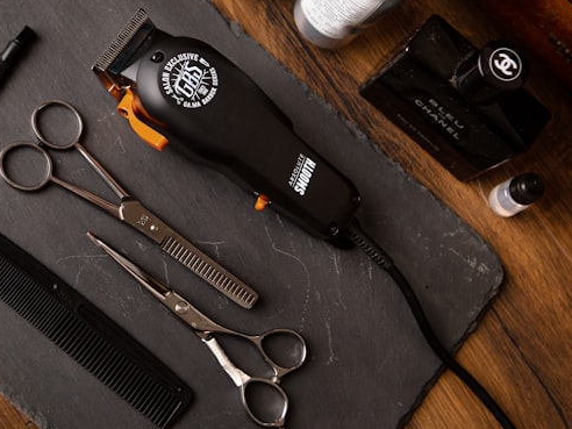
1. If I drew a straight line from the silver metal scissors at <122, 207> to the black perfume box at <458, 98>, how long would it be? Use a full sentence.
The real-world distance between the silver metal scissors at <122, 207> and the black perfume box at <458, 98> is approximately 8.1 inches.
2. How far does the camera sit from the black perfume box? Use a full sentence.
The estimated depth of the black perfume box from the camera is 24.4 inches.
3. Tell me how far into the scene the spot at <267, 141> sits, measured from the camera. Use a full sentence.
In this image, the depth of the spot at <267, 141> is roughly 24.0 inches.
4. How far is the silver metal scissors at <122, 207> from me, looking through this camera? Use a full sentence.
Seen from the camera, the silver metal scissors at <122, 207> lie at a depth of 25.1 inches.
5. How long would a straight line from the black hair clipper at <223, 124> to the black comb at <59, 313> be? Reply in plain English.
Straight-line distance, the black hair clipper at <223, 124> to the black comb at <59, 313>: 6.0 inches.
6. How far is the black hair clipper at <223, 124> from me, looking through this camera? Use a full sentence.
The depth of the black hair clipper at <223, 124> is 23.6 inches.
